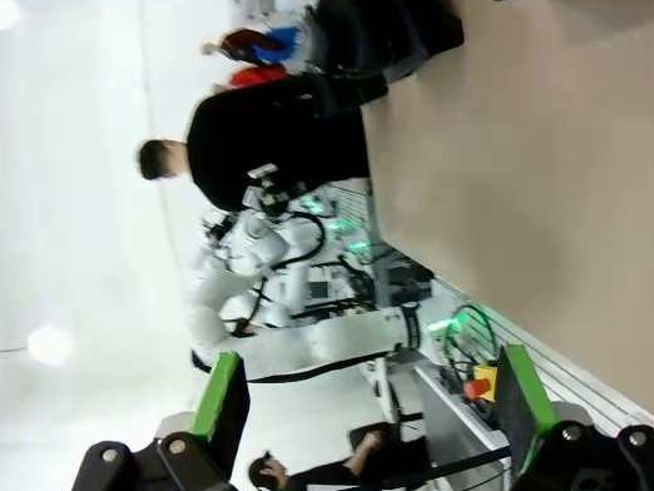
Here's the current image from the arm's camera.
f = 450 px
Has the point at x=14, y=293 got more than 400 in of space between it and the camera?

Nope

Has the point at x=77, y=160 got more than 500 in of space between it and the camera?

Nope

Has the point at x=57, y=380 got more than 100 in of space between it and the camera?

Yep

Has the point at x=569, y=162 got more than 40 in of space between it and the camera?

Nope

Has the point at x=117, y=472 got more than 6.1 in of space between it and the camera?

Nope

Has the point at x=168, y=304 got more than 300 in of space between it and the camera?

Nope

